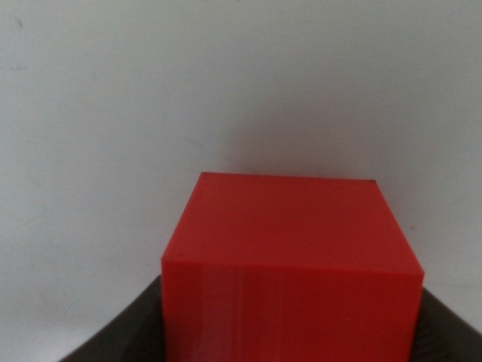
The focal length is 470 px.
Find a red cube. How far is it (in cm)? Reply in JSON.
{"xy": [289, 273], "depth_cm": 9.3}
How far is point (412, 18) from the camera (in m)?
0.14
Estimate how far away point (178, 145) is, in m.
0.15
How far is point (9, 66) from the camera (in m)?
0.14
